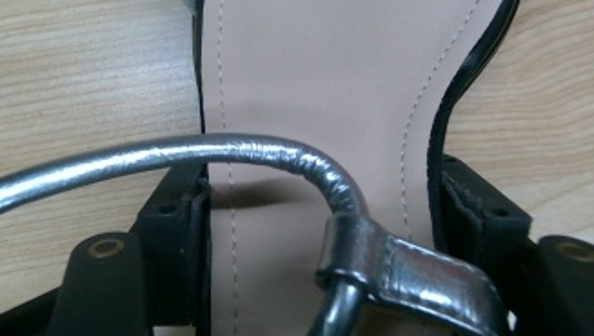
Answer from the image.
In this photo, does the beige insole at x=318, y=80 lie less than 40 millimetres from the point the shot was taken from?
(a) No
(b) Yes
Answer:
(a) No
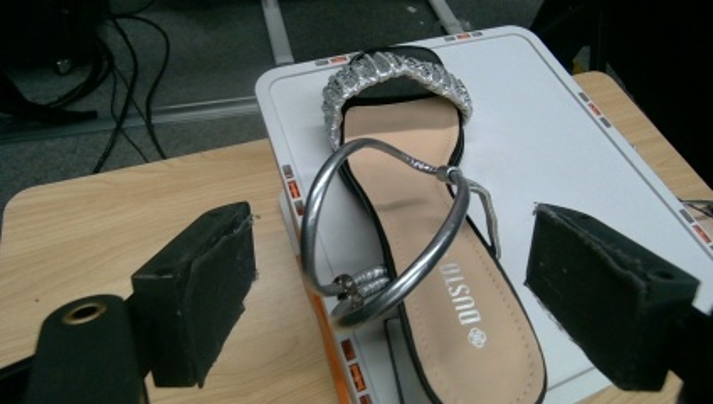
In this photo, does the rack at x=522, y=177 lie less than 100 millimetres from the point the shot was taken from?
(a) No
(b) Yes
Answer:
(a) No
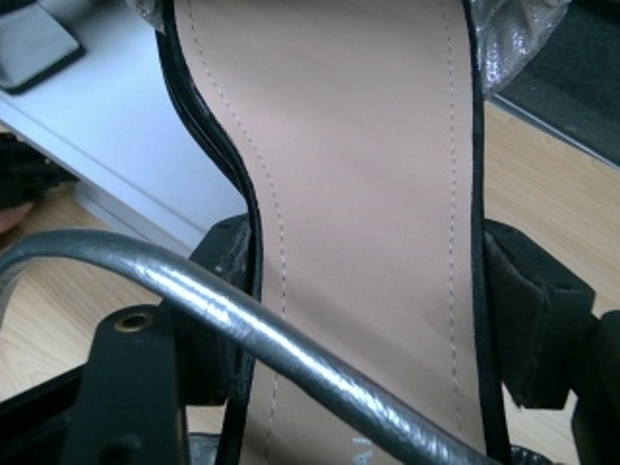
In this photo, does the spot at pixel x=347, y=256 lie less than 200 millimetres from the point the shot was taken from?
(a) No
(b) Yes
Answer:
(b) Yes
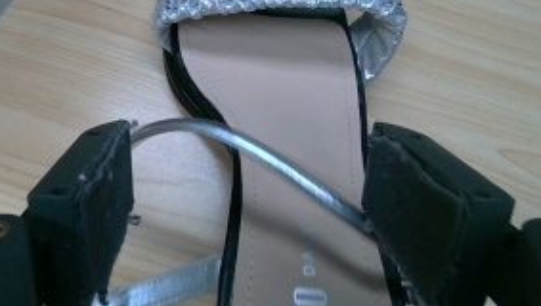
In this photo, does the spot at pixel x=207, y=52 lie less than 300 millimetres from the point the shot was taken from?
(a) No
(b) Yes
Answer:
(b) Yes
